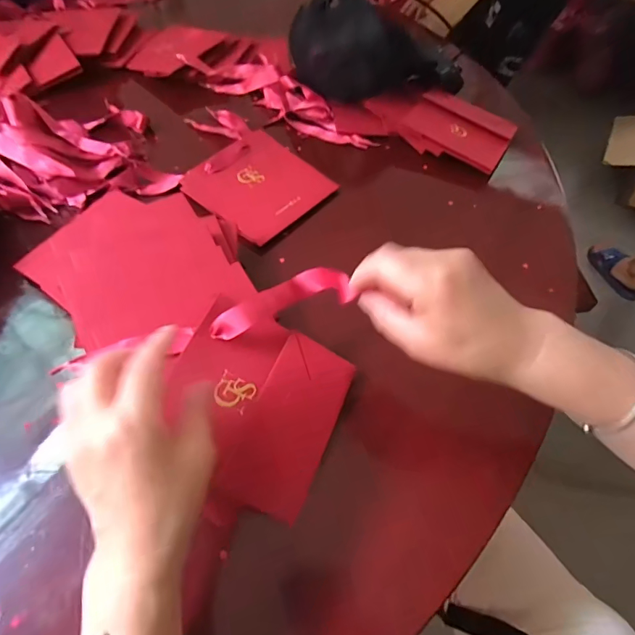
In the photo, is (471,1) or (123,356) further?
(471,1)

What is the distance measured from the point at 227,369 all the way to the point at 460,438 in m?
0.213

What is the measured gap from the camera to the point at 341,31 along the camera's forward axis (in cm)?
56.6

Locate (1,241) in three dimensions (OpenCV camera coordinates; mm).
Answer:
(-384, -93, 502)

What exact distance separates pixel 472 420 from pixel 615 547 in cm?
89.5

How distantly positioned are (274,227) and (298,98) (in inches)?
11.52

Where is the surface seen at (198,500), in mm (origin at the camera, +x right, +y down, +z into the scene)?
(-68, 104, 234)

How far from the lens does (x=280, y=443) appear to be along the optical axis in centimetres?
32.1

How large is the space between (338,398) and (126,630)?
204mm

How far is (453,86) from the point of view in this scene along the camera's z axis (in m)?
0.646

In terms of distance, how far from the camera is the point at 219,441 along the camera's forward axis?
303mm

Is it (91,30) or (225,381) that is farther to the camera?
(91,30)

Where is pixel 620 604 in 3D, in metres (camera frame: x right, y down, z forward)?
(0.690, 0.654, 0.941)

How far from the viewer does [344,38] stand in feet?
1.845

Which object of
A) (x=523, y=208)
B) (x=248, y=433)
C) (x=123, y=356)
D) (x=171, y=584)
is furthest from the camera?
(x=523, y=208)

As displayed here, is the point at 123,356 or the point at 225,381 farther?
the point at 225,381

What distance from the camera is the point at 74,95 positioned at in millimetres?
619

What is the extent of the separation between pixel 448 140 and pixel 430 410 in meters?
0.381

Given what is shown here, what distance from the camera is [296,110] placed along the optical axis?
0.609 metres

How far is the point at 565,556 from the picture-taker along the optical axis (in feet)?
3.362

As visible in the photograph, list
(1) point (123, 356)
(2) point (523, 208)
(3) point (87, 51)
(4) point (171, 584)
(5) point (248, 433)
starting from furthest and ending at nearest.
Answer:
(3) point (87, 51)
(2) point (523, 208)
(5) point (248, 433)
(1) point (123, 356)
(4) point (171, 584)

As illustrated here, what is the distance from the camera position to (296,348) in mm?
354
